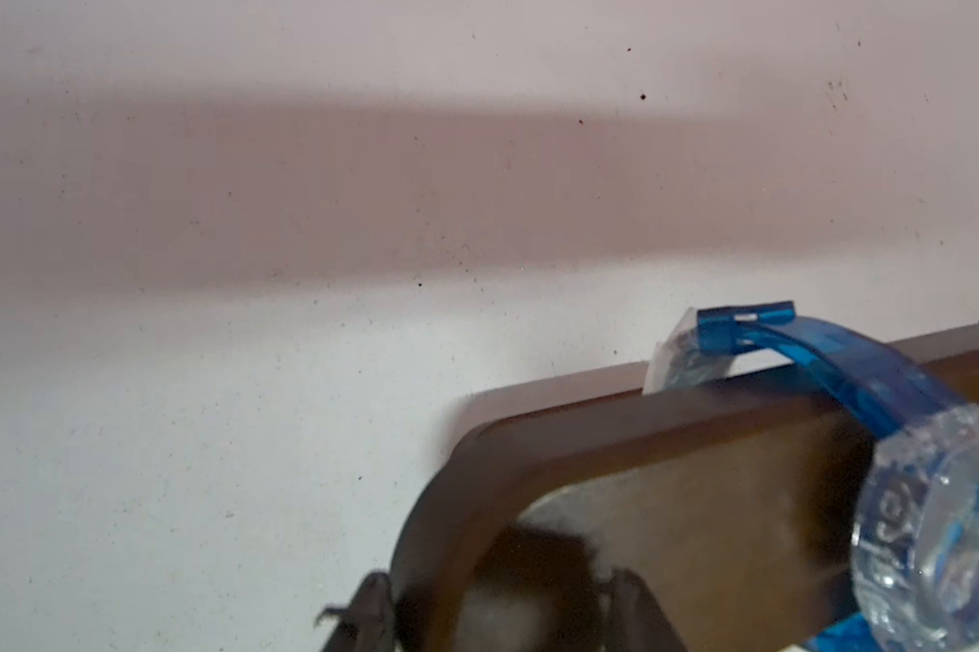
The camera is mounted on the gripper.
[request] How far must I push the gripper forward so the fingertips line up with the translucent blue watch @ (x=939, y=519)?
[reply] roughly 0.7 inches
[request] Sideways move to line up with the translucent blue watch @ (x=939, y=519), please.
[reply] 3.0 inches to the right
